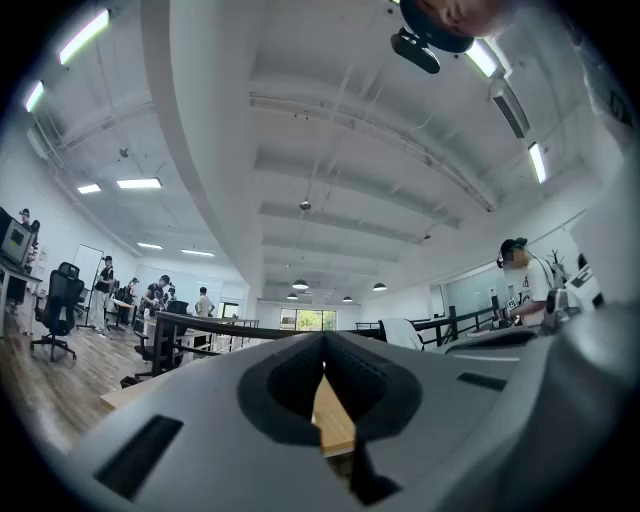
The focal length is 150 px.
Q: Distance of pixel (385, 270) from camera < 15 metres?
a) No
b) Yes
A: b) Yes
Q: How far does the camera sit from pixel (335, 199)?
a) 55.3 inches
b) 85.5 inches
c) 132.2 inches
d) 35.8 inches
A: c) 132.2 inches
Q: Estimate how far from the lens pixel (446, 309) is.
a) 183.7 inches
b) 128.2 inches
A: a) 183.7 inches
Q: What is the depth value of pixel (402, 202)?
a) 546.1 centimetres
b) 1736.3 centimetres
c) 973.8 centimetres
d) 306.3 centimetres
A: d) 306.3 centimetres
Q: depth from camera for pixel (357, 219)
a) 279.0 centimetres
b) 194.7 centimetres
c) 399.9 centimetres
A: c) 399.9 centimetres
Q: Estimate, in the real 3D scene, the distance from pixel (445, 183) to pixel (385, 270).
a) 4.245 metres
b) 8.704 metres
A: a) 4.245 metres
